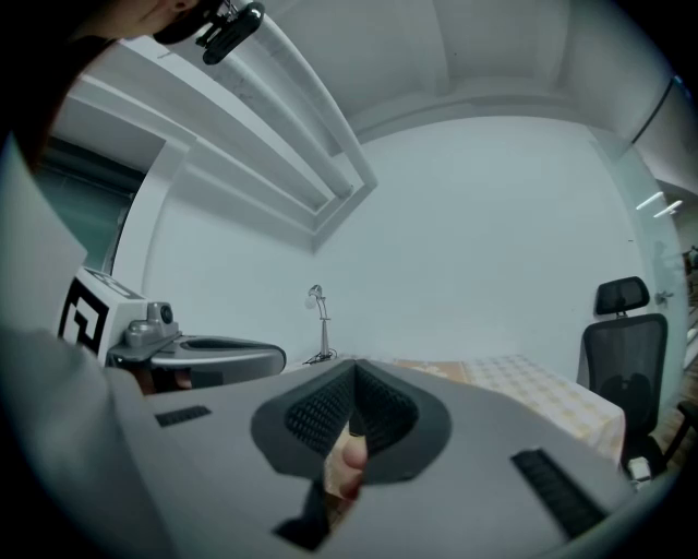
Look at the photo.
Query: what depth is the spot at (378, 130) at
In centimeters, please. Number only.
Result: 117.0
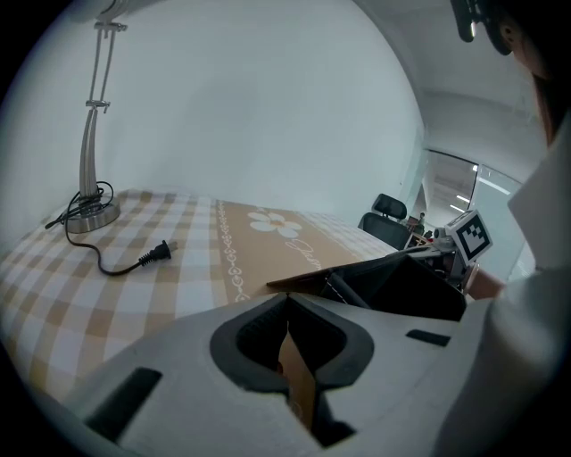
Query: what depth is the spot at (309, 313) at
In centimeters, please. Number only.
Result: 7.7
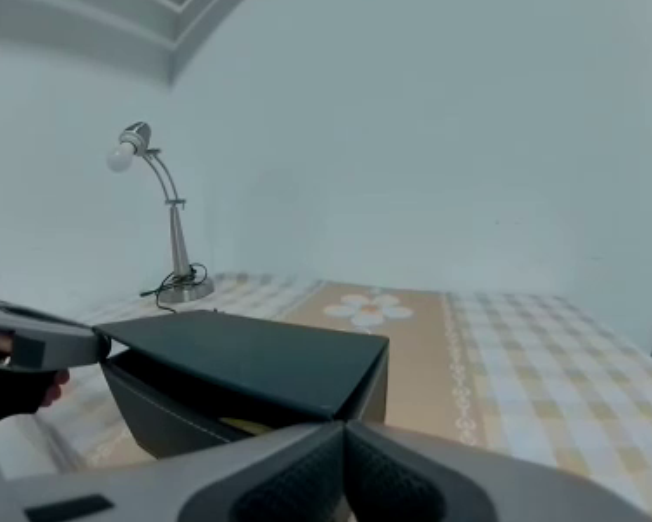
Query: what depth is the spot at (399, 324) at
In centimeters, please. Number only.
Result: 44.1
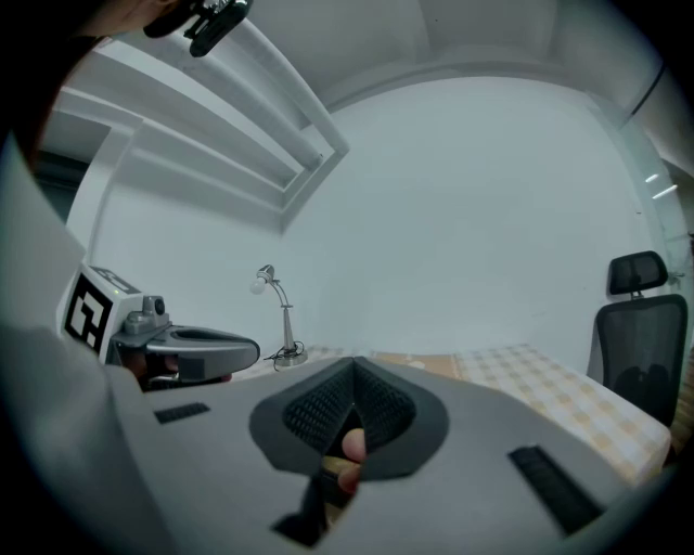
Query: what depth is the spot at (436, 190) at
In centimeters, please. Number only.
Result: 63.4
